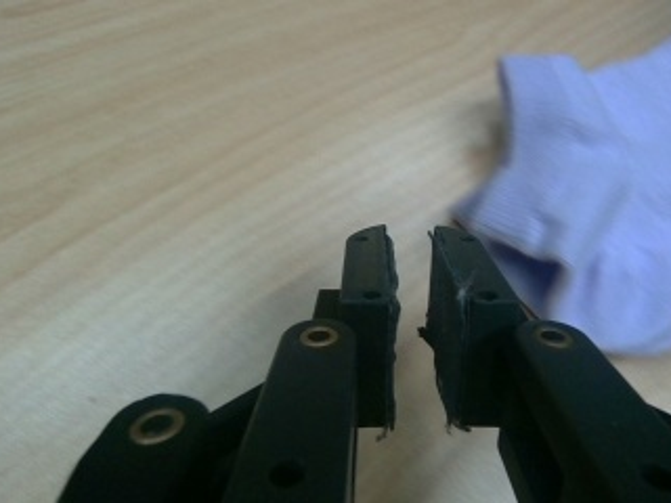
Input: How far is the sock located at <646, 189> to the spot at <302, 216>? (Unit: cm)
Output: 11.5
Input: Between the spot at <302, 216> and the spot at <456, 246>, which is at greater depth?
Output: spot at <302, 216>
Input: Tell me the distance between the spot at <133, 382> and the spot at <466, 181>. (Unit: cm)
Output: 11.6
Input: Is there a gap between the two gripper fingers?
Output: Yes, a narrow gap.
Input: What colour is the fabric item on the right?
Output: Light purple.
Input: How far does the sock located at <646, 189> lie from the point of view of this shot? (Unit: cm)
Output: 14.5
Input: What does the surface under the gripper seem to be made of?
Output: It seems to be made of wood or a wood-look laminate.
